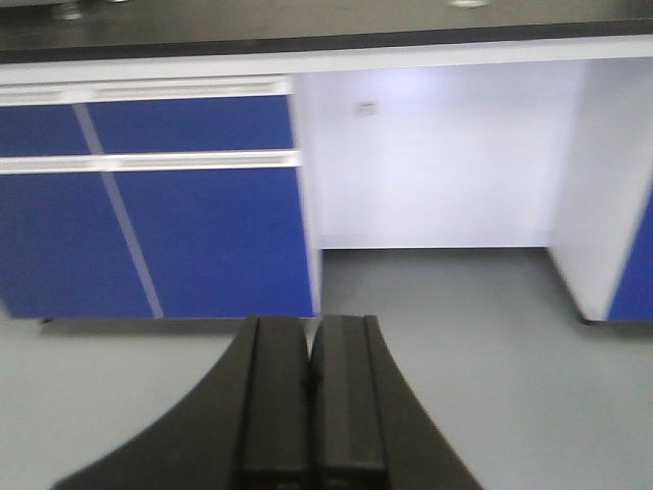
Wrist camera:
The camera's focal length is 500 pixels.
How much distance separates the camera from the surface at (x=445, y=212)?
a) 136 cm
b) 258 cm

a

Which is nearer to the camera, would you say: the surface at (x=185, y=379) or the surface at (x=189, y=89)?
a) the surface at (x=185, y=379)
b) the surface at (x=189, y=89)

b

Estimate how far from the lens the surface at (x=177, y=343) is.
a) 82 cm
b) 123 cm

b

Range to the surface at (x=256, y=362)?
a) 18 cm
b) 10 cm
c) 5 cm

b

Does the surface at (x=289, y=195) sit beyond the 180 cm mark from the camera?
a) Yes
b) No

b

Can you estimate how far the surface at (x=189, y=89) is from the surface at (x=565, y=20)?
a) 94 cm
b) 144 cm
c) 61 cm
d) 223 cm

c

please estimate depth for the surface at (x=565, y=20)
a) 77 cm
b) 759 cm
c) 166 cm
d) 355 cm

a

